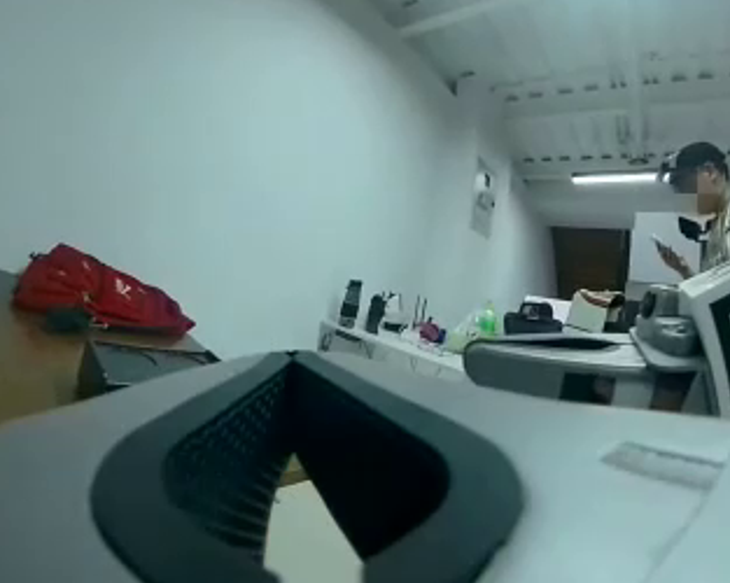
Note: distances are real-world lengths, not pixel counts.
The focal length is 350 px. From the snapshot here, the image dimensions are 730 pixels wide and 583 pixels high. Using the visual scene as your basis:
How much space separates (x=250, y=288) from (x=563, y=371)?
59.34 inches

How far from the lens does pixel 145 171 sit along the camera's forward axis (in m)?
1.06

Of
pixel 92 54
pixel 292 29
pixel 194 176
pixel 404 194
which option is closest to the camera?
pixel 92 54

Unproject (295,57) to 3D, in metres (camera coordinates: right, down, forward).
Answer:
(-0.304, -1.140, 1.445)

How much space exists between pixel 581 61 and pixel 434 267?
2.09m

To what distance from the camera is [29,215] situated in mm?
785

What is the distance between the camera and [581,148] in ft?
13.16

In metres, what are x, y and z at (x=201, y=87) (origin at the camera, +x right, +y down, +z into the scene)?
(-0.632, -0.797, 1.127)

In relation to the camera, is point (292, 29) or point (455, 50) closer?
point (292, 29)

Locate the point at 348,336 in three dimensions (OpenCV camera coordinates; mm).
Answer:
(-80, 233, 1858)

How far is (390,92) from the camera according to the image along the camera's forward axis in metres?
2.10

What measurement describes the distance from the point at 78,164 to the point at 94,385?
89.8cm

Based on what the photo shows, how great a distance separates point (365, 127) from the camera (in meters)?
1.96

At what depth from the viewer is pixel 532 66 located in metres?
2.57

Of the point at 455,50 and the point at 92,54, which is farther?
the point at 455,50

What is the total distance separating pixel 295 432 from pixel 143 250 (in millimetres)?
1299

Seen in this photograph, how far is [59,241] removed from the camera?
886mm

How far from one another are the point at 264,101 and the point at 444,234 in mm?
1840

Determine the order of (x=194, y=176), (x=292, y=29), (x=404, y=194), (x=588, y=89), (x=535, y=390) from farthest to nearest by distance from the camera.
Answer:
(x=588, y=89) > (x=404, y=194) > (x=292, y=29) > (x=194, y=176) > (x=535, y=390)

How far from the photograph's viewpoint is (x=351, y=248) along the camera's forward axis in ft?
6.78

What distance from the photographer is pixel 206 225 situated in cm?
131.4

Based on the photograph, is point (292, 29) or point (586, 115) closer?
point (292, 29)

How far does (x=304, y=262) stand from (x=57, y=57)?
142.7 cm
